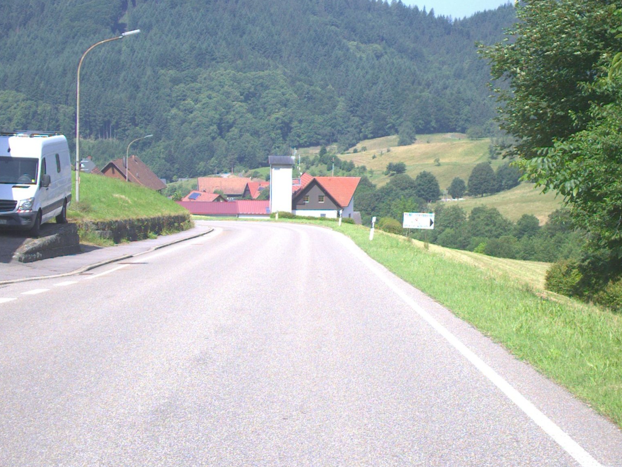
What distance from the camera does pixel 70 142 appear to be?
40.4m

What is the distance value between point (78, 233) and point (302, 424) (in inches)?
1194

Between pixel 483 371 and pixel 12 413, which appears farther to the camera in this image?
pixel 483 371

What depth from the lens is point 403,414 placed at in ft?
33.0

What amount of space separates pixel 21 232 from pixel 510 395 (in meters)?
27.4

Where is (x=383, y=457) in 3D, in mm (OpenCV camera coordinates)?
(443, 1358, 8491)

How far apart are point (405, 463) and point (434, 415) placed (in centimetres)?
206

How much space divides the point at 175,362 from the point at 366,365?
1804 millimetres

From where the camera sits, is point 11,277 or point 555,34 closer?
point 555,34

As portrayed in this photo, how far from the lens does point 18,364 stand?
1276cm

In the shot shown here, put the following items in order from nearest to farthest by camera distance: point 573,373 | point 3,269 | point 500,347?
point 573,373 < point 500,347 < point 3,269

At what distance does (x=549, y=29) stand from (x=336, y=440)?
53.4ft

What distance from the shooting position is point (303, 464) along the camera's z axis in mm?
8095

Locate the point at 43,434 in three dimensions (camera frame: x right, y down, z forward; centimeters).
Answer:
(-175, 130, 910)

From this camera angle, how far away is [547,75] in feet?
77.3

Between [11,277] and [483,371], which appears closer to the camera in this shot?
[483,371]

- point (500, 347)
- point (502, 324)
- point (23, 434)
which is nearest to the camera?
point (23, 434)

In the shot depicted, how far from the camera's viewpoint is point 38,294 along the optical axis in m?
22.7

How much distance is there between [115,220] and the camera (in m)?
47.7

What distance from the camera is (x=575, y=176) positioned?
22.6m

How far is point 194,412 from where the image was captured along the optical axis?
10065 mm

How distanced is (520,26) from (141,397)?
1561 cm

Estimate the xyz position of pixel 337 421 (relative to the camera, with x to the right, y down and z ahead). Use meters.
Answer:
(0.19, 1.30, 9.70)
